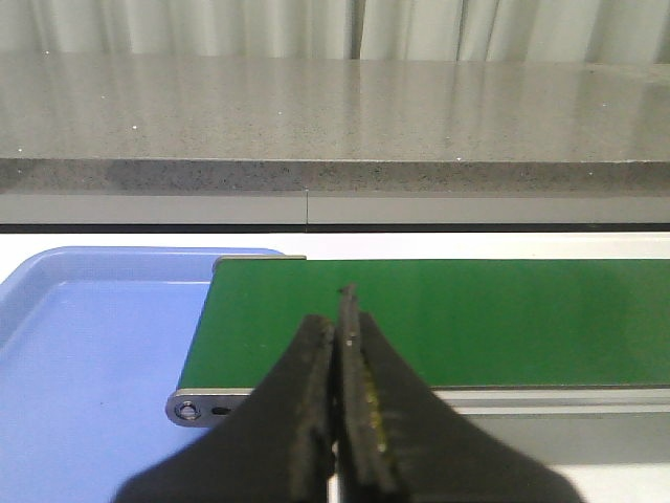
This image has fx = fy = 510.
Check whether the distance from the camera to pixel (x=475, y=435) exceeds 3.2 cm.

yes

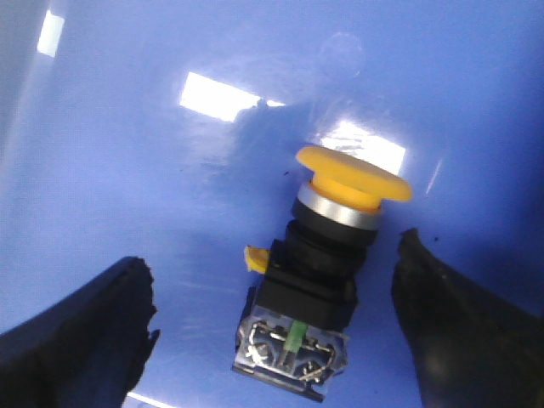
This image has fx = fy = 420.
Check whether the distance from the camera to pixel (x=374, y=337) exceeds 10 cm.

yes

